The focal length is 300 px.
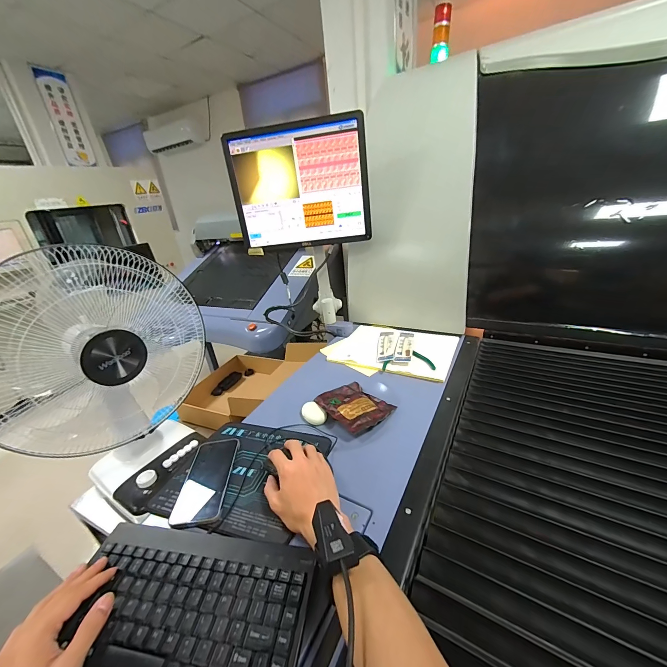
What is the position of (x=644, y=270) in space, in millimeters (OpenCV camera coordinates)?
(1323, -268, 1285)

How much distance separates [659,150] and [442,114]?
31.85 inches

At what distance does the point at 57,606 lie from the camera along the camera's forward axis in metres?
0.32

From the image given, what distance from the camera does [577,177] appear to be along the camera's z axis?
1233 mm

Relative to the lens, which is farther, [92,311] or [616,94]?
[616,94]

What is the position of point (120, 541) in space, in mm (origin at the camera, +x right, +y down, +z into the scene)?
(-285, 279, 404)

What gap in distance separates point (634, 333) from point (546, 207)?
35.87 inches

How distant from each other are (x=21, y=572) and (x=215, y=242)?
211.8 centimetres

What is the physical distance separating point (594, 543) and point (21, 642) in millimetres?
650

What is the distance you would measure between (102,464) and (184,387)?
33.7 centimetres

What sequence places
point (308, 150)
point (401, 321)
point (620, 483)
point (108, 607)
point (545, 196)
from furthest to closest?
point (545, 196), point (401, 321), point (308, 150), point (620, 483), point (108, 607)

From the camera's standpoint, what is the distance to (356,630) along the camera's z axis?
243 mm

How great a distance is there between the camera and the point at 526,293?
59.97 inches

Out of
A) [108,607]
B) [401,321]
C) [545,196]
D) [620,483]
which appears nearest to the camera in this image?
[108,607]

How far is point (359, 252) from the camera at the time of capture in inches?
37.66

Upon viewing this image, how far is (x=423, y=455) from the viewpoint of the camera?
1.711ft

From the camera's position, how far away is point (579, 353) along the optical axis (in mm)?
790

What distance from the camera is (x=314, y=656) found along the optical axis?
11.91 inches

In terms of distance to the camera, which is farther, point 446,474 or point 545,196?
point 545,196

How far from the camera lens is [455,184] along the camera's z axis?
2.696ft

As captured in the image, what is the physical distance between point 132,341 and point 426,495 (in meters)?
0.70

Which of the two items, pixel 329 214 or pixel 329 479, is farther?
pixel 329 214

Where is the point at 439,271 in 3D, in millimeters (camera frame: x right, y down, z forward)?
(309, -181, 884)
